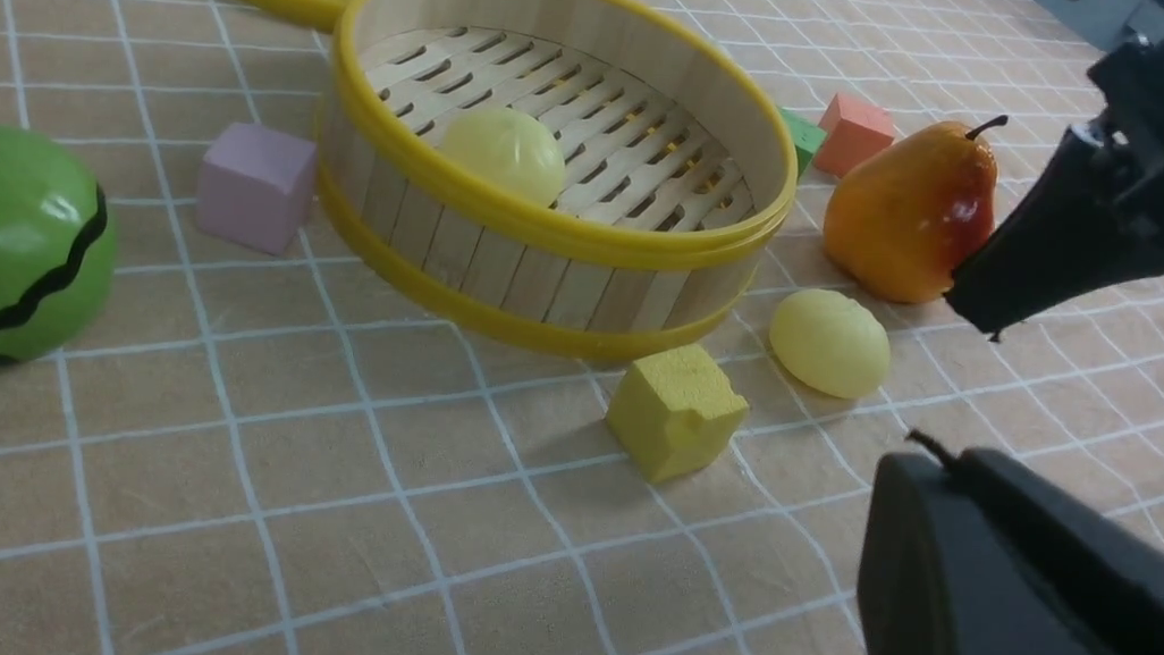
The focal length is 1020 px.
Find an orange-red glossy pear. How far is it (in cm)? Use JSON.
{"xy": [904, 208], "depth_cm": 50.0}
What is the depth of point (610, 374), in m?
0.439
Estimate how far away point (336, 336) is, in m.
0.402
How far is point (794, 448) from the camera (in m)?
0.440
